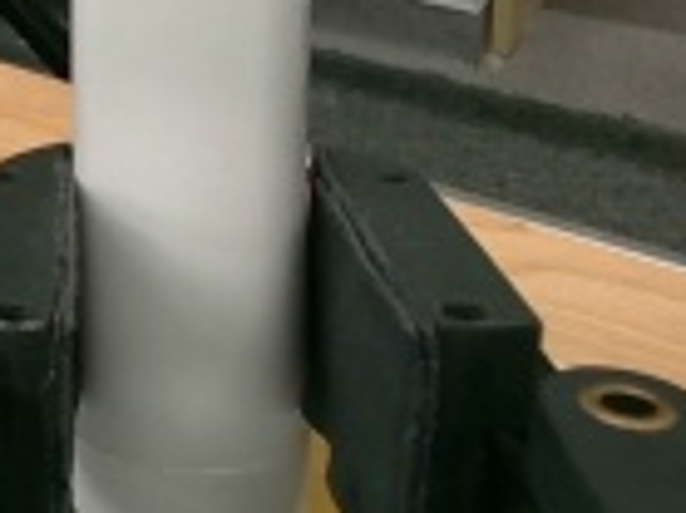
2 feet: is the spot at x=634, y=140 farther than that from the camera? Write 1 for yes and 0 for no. 1
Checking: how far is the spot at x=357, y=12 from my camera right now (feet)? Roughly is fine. 5 feet.
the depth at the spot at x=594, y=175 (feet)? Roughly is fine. 4 feet.
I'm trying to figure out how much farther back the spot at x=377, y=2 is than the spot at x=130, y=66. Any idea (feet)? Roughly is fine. 4 feet.
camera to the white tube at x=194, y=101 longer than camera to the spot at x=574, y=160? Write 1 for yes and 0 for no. 0
